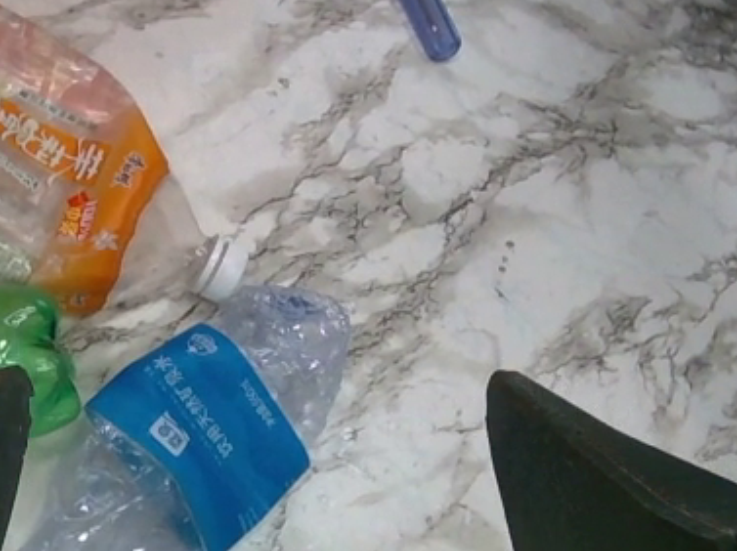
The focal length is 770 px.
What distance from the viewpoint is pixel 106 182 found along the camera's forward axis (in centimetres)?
32.8

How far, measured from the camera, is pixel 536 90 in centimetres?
54.3

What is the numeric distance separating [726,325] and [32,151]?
43.2cm

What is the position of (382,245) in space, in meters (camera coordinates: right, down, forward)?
(0.007, -0.017, 0.435)

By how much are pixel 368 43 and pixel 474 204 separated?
0.126 metres

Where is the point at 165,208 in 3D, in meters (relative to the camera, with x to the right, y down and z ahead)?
(-0.106, -0.035, 0.390)

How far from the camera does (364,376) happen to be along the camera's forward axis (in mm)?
396

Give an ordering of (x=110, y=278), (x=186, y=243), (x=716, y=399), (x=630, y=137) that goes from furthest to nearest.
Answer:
(x=630, y=137) → (x=716, y=399) → (x=186, y=243) → (x=110, y=278)

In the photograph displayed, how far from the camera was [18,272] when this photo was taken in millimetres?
304

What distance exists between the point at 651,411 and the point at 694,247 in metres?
0.136

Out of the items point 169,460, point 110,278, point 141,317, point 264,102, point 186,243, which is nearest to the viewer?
point 169,460

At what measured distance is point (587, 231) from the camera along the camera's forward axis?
50.4 centimetres

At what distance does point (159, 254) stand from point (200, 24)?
0.158 meters

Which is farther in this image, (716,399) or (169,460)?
(716,399)

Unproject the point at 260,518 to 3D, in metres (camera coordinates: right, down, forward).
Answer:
(-0.047, 0.105, 0.326)

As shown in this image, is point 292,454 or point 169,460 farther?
point 292,454

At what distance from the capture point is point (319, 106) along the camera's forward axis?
461 millimetres

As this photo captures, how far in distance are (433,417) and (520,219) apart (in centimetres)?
15.0

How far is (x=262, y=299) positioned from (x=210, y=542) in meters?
0.108

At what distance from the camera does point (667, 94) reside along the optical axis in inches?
23.59

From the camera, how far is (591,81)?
57.1cm

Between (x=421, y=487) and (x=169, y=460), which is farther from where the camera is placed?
(x=421, y=487)

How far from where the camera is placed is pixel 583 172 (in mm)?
526
